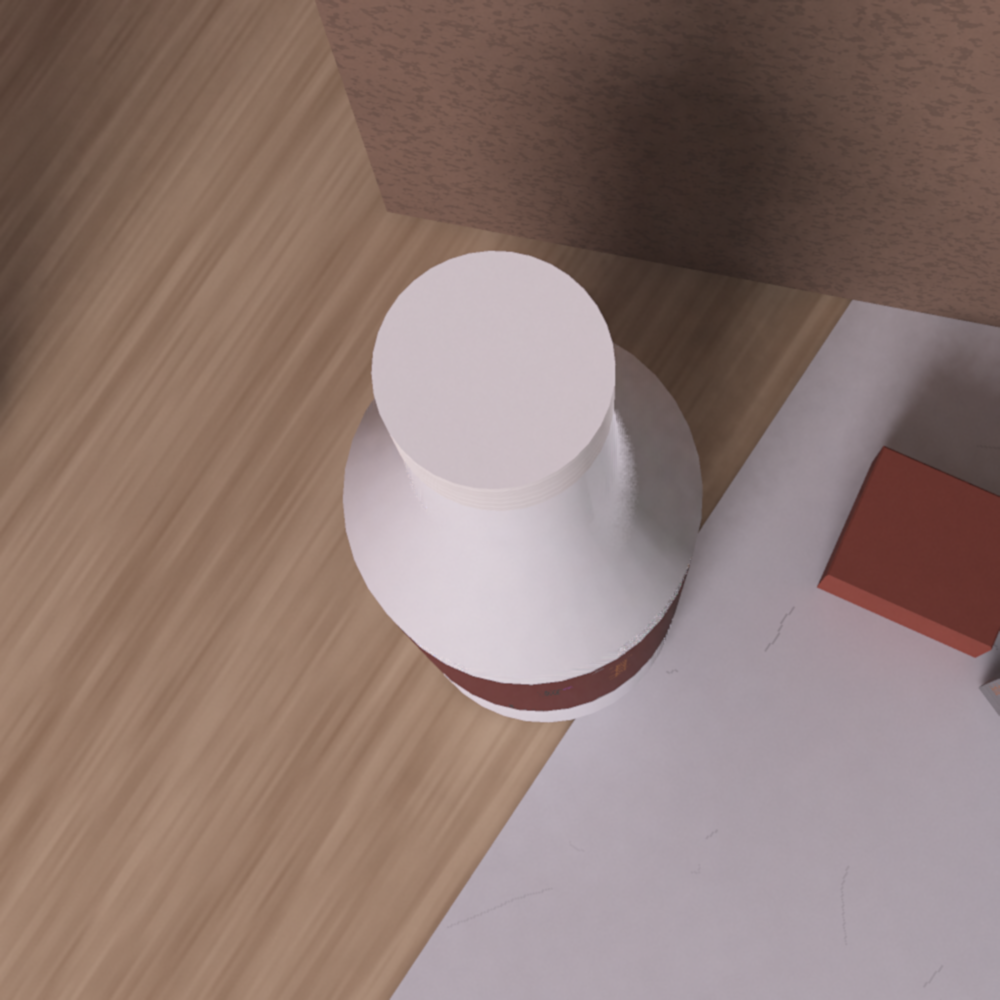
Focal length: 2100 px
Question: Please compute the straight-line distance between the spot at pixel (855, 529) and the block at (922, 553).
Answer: 15 millimeters

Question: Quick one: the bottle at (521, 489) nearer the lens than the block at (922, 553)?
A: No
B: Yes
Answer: B

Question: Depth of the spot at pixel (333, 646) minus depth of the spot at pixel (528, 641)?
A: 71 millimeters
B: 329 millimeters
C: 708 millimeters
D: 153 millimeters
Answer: D

